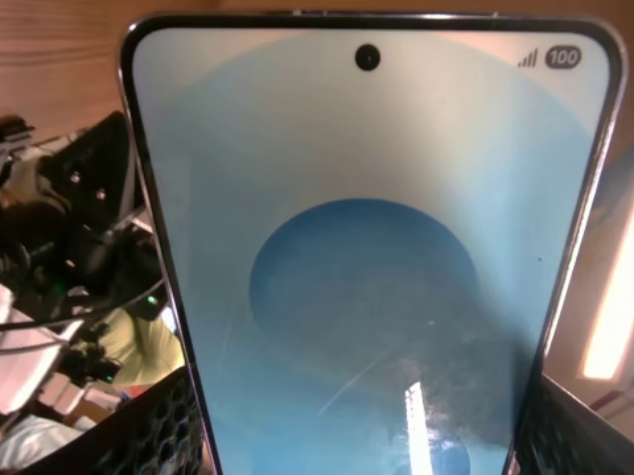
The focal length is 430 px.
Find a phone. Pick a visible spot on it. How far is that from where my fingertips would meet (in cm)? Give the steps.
Where the fingertips would meet: pixel (357, 390), depth ≈ 9.5 cm
Phone: pixel (370, 145), depth ≈ 6.6 cm
Ahead = object depth − fingertip depth = 6.6 − 9.5 = -2.9 cm
Right of the fingertips ≈ 0.2 cm
Down from the fingertips ≈ -4.8 cm
Distance = √(ahead² + right² + down²) = √((-2.9)² + 0.2² + (-4.8)²) = 5.6 cm
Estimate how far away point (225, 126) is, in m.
0.065
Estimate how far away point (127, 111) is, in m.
0.065
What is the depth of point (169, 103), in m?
0.064
